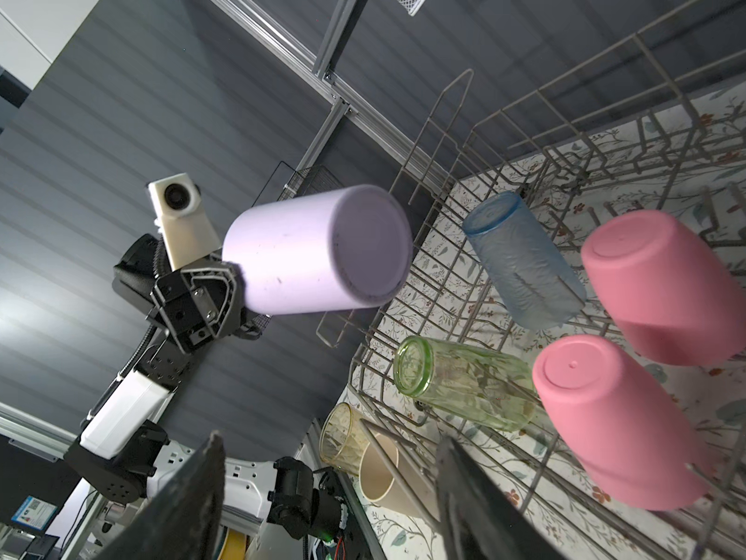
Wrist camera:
the blue-grey cup at pixel (524, 262) camera distance: 33.8cm
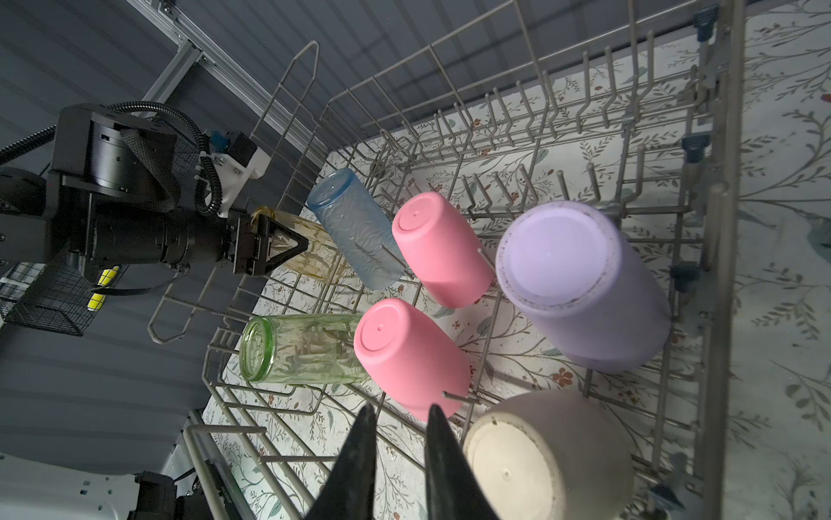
the dish rack at pixel (726, 269) camera distance: 11.7cm
